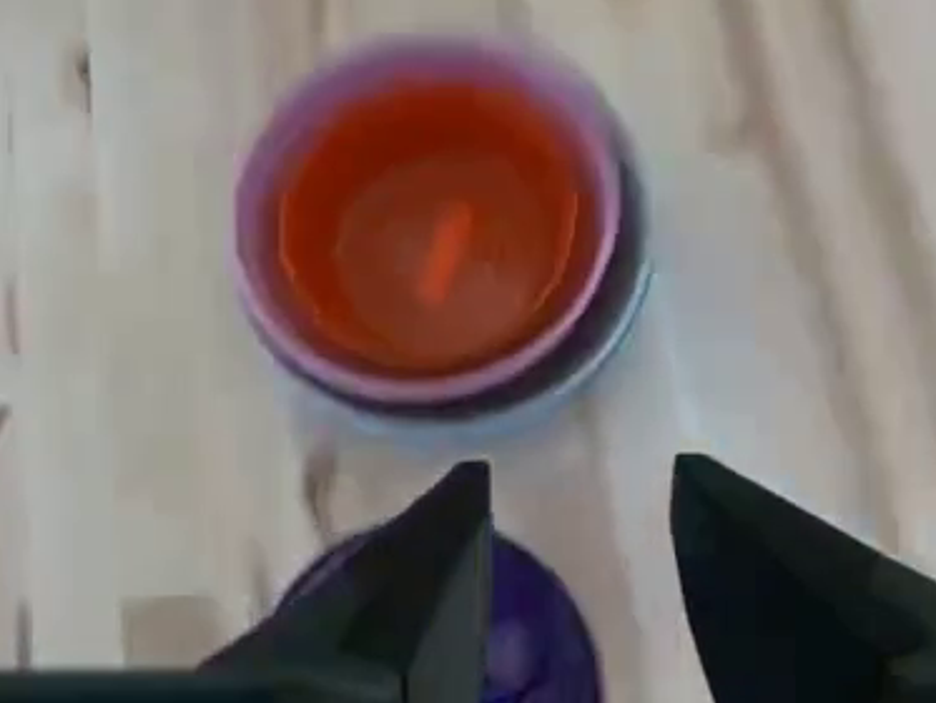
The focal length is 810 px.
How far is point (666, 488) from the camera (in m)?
0.363
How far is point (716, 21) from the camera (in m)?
0.414
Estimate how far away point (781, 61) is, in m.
0.407
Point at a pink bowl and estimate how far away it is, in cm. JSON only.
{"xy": [483, 61], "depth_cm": 32.7}
